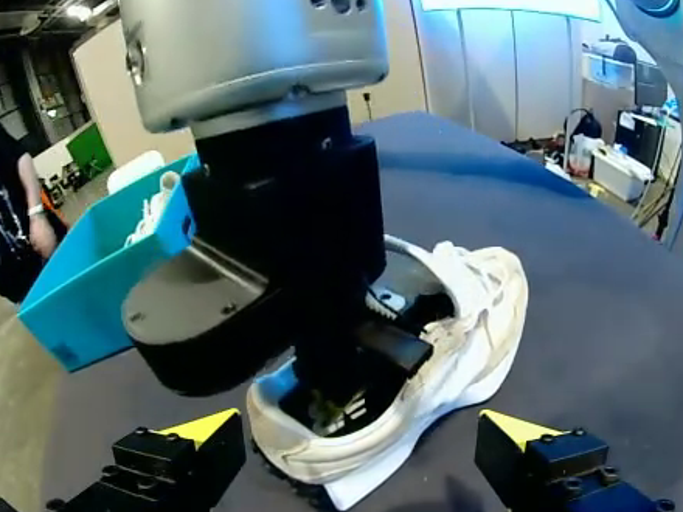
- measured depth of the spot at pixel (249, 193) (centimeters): 9.8
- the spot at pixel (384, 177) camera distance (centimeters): 61.7
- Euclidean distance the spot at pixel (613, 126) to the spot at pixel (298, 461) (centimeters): 306.3
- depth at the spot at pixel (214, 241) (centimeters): 13.1
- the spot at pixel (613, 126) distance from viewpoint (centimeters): 184.8
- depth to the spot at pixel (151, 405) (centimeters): 30.9
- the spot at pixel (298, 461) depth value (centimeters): 16.0
